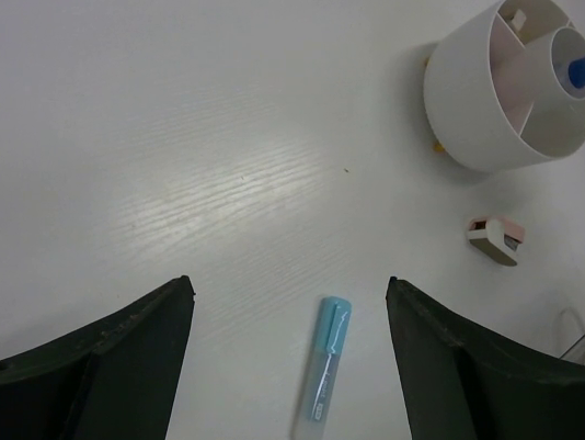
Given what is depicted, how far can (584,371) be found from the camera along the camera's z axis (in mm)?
67

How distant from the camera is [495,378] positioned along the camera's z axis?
0.213 ft

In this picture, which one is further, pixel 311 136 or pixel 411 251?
pixel 411 251

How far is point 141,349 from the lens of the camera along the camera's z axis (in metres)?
0.106

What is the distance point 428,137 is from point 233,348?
0.906 ft

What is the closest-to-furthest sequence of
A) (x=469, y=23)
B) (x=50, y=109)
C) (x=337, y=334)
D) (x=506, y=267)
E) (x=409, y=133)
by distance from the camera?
(x=50, y=109)
(x=337, y=334)
(x=469, y=23)
(x=409, y=133)
(x=506, y=267)

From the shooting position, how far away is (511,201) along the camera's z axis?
0.474 meters

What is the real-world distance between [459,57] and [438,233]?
0.532 feet

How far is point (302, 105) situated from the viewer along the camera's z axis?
369 mm

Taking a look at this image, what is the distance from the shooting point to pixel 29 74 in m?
0.284

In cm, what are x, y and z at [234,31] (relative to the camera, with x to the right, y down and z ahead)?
(-4.6, -15.0, 34.9)

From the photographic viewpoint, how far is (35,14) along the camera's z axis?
11.42 inches

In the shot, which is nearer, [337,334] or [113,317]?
[113,317]

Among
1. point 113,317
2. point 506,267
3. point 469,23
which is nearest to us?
point 113,317

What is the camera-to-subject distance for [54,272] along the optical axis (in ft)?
0.913

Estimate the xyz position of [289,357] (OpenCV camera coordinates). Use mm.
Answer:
(-2, 110, 341)

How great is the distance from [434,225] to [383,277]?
8.1 centimetres

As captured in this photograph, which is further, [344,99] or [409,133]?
[409,133]

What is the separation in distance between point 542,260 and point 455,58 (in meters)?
0.270

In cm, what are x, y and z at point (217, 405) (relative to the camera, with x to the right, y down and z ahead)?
(-5.5, 13.7, 31.3)

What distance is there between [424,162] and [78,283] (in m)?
0.320

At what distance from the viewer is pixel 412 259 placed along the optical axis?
404mm

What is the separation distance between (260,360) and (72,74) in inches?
9.55
